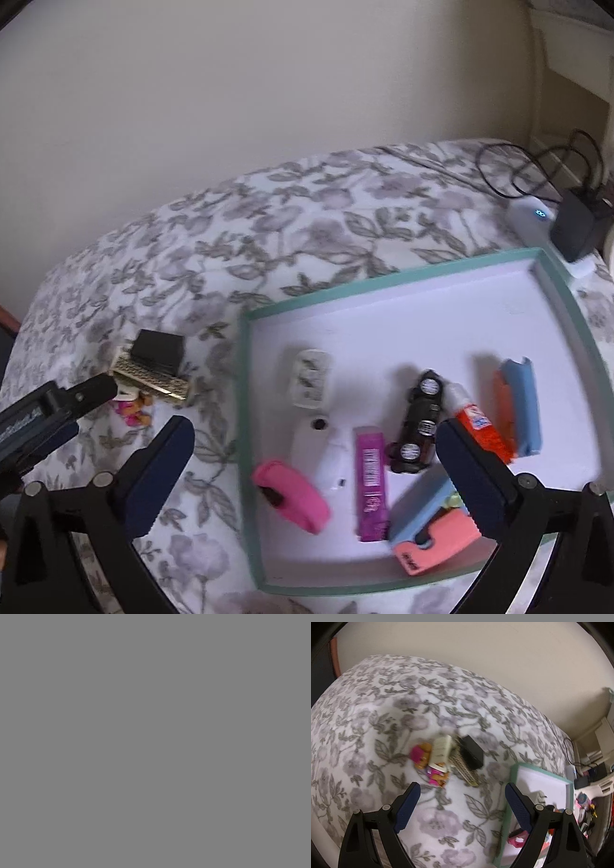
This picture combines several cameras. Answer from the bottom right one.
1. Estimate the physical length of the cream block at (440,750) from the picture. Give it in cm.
5.9 centimetres
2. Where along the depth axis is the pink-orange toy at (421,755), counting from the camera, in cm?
17.5 centimetres
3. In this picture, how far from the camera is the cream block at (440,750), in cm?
17.1 centimetres
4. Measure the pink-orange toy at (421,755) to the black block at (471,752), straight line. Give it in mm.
80 millimetres
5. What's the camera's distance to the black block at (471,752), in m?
0.183 metres
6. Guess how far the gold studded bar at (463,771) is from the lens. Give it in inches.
7.1 inches
